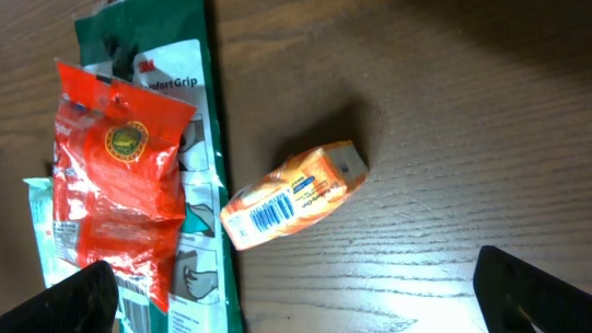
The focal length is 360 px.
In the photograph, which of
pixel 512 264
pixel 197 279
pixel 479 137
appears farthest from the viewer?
pixel 197 279

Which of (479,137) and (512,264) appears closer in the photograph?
(512,264)

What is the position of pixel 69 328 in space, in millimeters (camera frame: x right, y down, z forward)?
(-49, 35, 76)

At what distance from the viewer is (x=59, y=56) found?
0.978 feet

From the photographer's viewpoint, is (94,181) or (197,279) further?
(197,279)

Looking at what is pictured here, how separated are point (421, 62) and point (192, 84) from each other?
14.3 centimetres

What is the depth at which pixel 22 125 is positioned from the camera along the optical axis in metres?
0.334

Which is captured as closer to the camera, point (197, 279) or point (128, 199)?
point (128, 199)

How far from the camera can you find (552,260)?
183 millimetres

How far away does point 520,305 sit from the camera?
0.261 ft

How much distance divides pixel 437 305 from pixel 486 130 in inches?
4.05

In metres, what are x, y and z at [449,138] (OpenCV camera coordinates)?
(0.082, -0.015, 0.191)

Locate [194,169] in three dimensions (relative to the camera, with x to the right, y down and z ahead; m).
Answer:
(-0.069, 0.002, 0.240)

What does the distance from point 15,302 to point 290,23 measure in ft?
1.410

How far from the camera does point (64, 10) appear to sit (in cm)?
28.7

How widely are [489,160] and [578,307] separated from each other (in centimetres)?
13.3

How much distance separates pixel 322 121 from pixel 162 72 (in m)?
0.117

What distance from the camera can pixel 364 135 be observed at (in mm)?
209

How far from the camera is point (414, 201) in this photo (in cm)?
20.4

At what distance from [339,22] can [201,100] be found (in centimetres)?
10.0

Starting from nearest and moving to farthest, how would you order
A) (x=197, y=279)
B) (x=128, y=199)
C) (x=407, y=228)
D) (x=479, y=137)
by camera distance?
(x=479, y=137) → (x=407, y=228) → (x=128, y=199) → (x=197, y=279)

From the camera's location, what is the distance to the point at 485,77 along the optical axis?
180mm

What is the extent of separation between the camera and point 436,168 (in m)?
0.197
